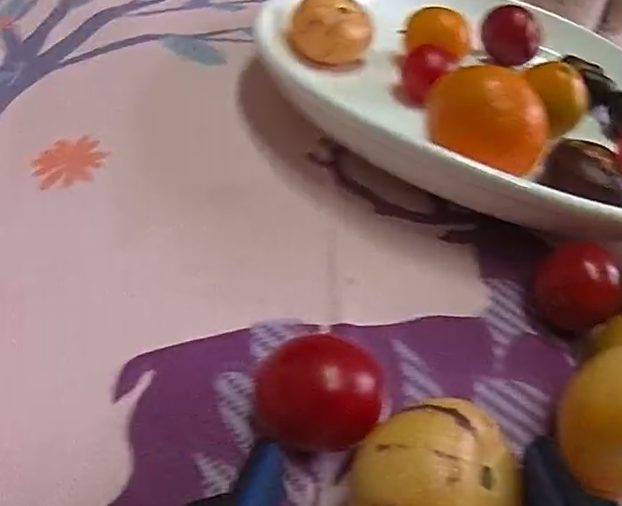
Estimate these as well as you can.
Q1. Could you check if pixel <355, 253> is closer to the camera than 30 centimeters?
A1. yes

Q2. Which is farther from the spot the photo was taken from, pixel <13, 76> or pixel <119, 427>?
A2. pixel <13, 76>

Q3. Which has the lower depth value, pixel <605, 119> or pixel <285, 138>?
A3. pixel <285, 138>

